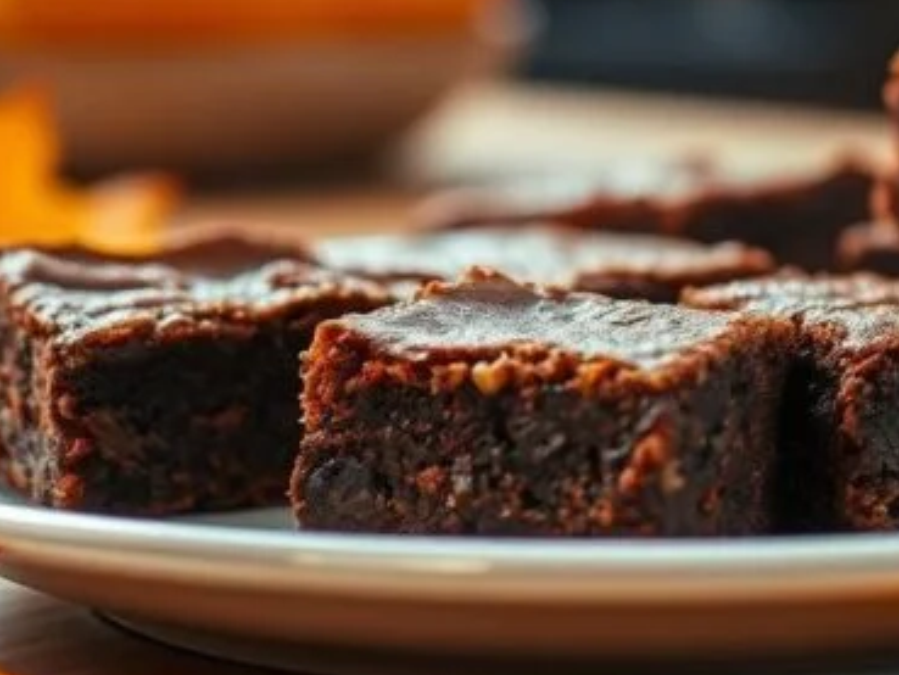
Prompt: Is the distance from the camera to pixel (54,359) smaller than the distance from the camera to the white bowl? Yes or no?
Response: Yes

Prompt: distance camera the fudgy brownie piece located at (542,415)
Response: About 0.604 m

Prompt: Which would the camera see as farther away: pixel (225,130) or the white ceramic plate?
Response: Pixel (225,130)

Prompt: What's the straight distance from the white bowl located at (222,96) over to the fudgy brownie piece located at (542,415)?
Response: About 0.438 m

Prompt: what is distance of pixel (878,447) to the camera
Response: About 0.619 m

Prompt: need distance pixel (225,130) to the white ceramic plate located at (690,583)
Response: About 0.488 m

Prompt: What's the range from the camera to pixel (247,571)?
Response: About 0.573 m

